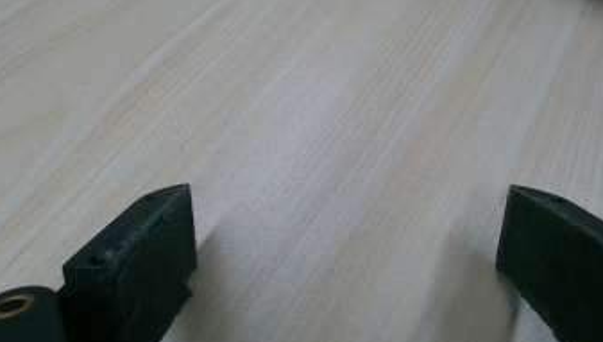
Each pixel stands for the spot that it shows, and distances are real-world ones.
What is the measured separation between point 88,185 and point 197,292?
0.048 m

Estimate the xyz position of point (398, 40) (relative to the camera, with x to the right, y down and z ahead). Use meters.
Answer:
(0.036, -0.048, 0.144)

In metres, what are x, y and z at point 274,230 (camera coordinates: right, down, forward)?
(-0.007, 0.016, 0.108)

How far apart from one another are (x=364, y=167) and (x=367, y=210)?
0.014 meters

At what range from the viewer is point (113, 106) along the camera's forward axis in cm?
13.0

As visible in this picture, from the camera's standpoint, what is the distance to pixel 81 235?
0.355 ft

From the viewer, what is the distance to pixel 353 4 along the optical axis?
15.5 centimetres

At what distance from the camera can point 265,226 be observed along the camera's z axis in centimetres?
10.8

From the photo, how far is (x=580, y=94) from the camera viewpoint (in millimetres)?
130

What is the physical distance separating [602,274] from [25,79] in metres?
0.170

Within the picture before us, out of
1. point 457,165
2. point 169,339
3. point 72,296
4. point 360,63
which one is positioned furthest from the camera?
point 360,63

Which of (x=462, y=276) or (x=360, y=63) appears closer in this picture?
(x=462, y=276)

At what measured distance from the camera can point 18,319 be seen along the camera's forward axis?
0.183ft

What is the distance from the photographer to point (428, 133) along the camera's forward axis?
123 millimetres

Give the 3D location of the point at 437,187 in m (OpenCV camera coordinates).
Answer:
(0.040, 0.005, 0.113)

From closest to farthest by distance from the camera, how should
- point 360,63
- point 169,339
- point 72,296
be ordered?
point 72,296 < point 169,339 < point 360,63

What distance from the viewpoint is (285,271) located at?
102 millimetres

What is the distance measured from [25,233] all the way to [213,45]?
85mm

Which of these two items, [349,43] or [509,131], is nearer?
[509,131]

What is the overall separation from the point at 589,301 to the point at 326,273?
57 millimetres

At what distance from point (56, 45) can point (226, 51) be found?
0.062 meters

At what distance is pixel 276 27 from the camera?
14.8 centimetres
